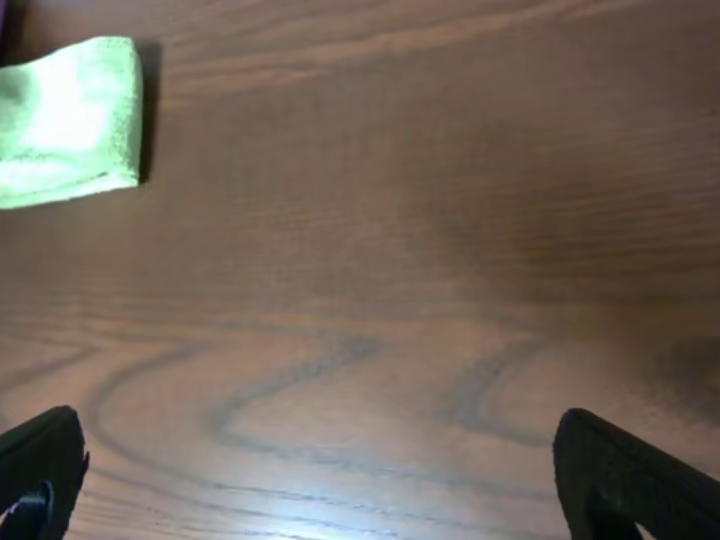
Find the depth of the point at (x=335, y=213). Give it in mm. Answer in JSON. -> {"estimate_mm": 289}
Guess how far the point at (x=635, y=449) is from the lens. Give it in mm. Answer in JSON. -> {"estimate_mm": 79}
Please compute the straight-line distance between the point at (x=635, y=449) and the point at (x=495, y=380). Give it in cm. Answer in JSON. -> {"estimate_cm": 16.6}
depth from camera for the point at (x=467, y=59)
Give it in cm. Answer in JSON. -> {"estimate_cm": 29.2}
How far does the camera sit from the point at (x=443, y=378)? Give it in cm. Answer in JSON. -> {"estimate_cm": 24.8}
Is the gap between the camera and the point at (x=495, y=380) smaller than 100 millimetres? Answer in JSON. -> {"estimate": false}
